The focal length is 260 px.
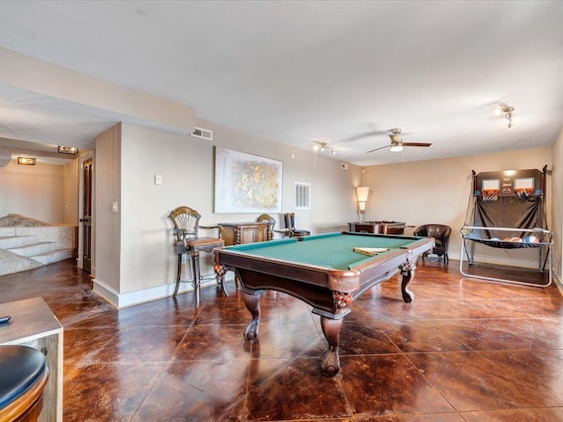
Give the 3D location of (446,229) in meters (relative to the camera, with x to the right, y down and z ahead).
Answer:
(3.73, 0.42, 5.83)

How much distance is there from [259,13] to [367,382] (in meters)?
2.66

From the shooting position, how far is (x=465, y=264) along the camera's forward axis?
18.9 ft

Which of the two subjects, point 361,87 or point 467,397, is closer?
point 467,397

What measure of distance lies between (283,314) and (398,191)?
555cm

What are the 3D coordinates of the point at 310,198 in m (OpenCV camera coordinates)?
(0.67, -0.29, 6.04)

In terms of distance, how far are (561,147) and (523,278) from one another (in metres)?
2.26

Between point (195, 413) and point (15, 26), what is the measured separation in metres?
3.00

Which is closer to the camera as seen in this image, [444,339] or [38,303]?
[38,303]

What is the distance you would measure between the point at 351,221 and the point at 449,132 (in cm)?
355

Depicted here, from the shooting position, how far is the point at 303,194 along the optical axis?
589 cm

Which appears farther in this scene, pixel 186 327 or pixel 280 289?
pixel 186 327

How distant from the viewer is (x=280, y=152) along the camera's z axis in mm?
5304

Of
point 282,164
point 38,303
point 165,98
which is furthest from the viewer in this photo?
point 282,164

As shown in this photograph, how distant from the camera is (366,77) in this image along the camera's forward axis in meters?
2.66

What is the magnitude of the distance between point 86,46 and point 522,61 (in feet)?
12.5

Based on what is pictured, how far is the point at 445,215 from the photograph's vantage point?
643cm

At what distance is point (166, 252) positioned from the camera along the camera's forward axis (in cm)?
374

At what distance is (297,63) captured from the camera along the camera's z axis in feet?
8.00

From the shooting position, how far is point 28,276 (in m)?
4.78

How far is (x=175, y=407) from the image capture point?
162 centimetres

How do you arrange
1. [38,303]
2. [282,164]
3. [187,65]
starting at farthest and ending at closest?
1. [282,164]
2. [187,65]
3. [38,303]

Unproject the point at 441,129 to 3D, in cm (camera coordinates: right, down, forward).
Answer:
(266, -134, 429)
